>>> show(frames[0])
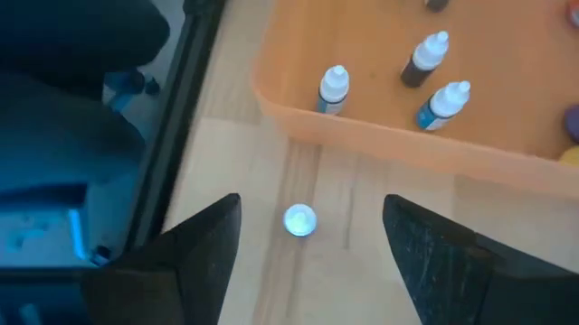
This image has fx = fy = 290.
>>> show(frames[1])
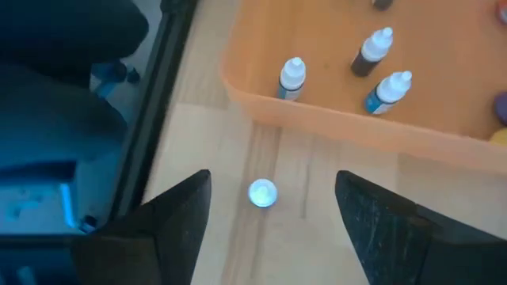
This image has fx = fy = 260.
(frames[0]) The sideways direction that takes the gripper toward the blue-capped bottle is right.
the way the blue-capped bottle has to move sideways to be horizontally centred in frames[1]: left.
